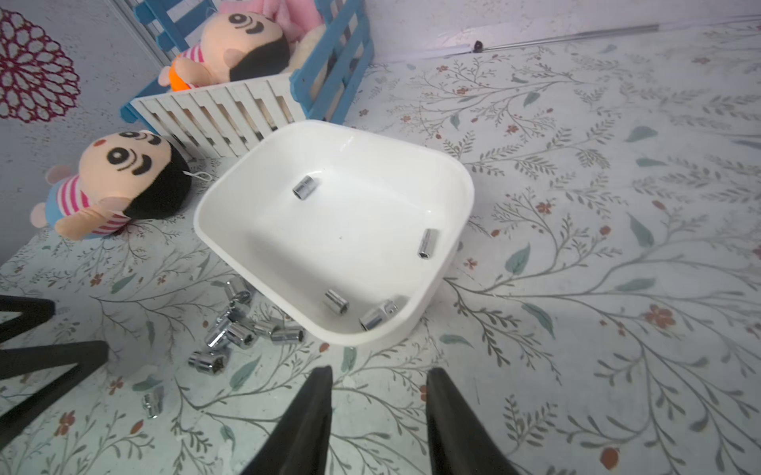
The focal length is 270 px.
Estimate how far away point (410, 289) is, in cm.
23.4
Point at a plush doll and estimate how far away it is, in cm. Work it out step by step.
Location: (130, 182)
Opposite edges: (94, 142), (120, 228)
Apparent size = √((120 − 94)² + (228 − 142)²) = 90 px
Physical size ≈ 11.5 cm
Depth = focal length × physical size / apparent size = 270 × 11.5 / 90 = 34.5 cm
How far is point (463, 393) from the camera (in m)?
0.186
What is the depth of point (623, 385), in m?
0.168
